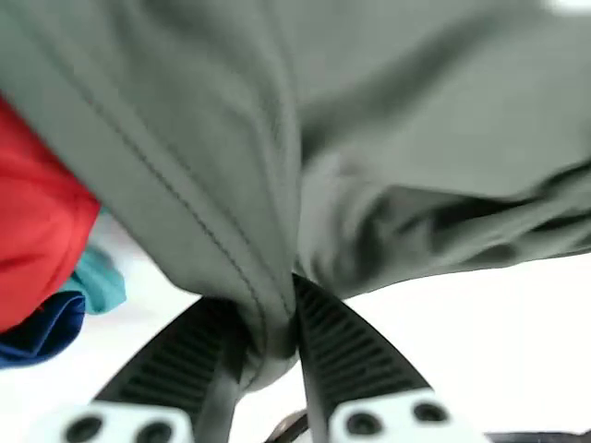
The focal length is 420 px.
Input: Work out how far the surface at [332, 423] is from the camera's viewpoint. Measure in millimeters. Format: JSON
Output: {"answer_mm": 72}
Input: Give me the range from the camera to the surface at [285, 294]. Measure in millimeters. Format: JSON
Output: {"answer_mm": 115}
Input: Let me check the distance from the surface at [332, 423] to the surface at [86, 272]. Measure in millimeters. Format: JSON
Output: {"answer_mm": 127}
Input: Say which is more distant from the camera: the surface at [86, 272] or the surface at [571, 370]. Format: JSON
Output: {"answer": "surface at [571, 370]"}
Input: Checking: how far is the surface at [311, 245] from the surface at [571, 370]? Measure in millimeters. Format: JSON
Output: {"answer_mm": 201}
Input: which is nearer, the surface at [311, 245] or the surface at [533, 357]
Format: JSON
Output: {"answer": "surface at [311, 245]"}
